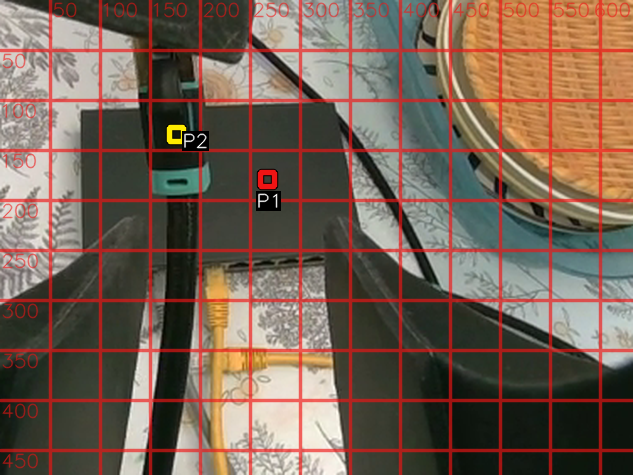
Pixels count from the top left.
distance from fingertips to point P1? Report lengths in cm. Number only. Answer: 24.2
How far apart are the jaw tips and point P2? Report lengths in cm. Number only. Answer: 3.3
